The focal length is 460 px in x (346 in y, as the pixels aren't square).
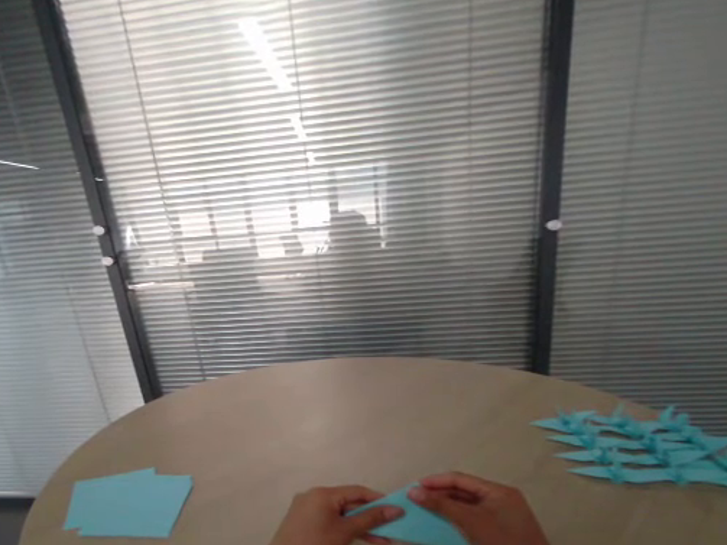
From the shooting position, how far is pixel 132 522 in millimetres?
419

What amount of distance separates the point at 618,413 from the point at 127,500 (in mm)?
668

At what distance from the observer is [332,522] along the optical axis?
0.340m

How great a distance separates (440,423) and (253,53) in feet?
9.610

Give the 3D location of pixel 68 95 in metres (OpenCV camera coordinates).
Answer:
(-0.700, -0.556, 1.081)

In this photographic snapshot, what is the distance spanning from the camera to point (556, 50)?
45.26 inches

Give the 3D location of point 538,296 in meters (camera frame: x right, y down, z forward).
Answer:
(0.433, 0.091, 1.286)

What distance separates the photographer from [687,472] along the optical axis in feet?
1.777

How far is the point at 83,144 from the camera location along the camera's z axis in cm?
111.0

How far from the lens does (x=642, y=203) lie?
124.3 cm

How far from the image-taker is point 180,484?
496 mm

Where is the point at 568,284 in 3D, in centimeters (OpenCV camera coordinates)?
(49.4, 5.0, 127.2)

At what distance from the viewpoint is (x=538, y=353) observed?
1309mm

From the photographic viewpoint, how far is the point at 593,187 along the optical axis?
1.231 meters
